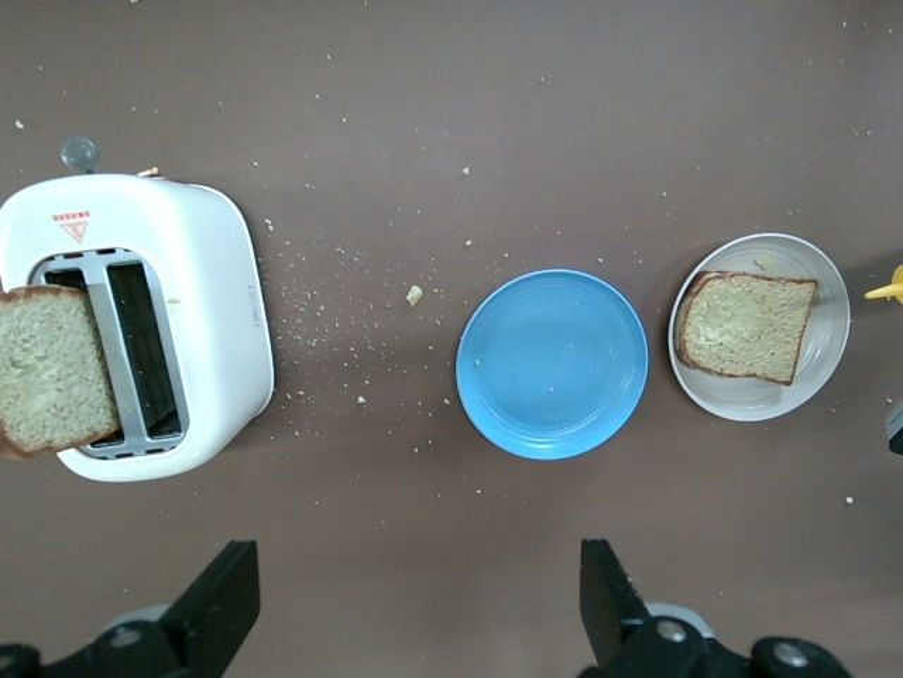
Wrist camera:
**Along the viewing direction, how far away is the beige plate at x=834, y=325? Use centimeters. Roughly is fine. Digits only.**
58

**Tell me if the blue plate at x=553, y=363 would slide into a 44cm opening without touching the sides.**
yes

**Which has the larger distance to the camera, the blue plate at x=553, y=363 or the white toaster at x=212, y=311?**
blue plate

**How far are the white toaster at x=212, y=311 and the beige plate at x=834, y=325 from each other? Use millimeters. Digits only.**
607

